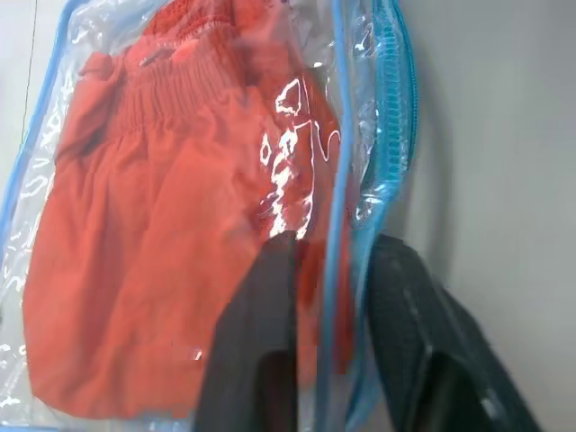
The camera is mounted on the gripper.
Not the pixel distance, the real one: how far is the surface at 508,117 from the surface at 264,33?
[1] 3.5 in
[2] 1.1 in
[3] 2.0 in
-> [1] 3.5 in
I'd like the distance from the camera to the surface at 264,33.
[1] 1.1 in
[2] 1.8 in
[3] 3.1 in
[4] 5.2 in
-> [4] 5.2 in
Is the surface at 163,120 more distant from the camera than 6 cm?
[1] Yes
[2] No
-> [1] Yes
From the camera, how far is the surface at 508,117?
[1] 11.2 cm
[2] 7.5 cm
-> [1] 11.2 cm
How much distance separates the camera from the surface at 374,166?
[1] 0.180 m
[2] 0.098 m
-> [2] 0.098 m
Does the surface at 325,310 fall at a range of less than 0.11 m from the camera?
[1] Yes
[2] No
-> [1] Yes
